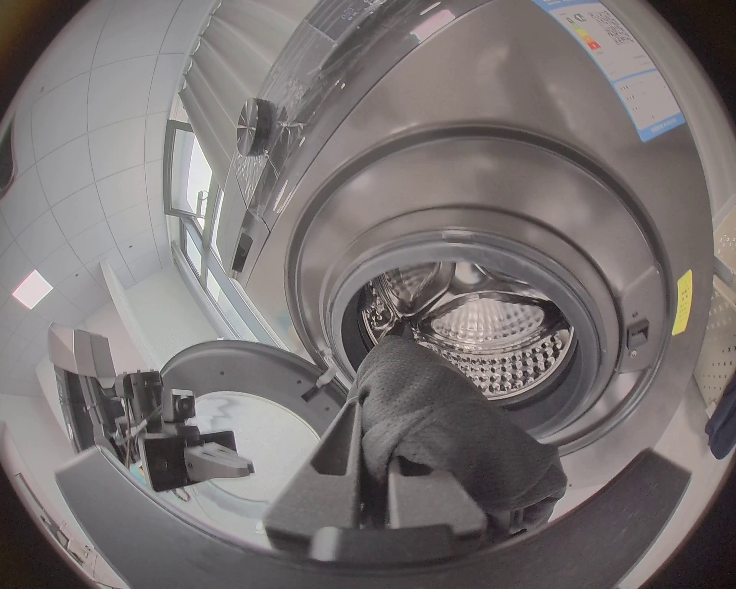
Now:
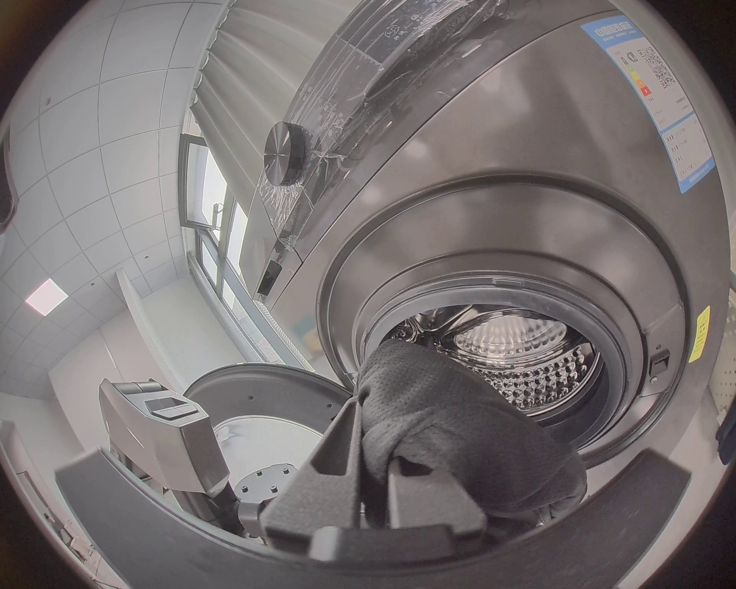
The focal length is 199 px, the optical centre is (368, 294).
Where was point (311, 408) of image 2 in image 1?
[281, 384]
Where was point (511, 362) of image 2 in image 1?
[489, 348]
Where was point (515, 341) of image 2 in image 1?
[493, 328]
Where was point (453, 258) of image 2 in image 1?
[411, 215]
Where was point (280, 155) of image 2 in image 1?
[250, 128]
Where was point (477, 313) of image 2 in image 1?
[453, 295]
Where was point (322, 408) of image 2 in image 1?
[292, 384]
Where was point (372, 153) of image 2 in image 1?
[331, 114]
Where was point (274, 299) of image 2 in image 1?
[247, 275]
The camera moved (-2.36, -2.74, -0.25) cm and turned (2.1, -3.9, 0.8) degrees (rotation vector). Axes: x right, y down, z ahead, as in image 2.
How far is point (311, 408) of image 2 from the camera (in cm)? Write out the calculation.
Match in image 1: (281, 384)
Lens distortion: too large to triangulate
Depth by eye ≈ 28.8 cm
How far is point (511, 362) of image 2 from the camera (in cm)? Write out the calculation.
Match in image 1: (489, 348)
Lens distortion: too large to triangulate
Depth by eye ≈ 44.0 cm
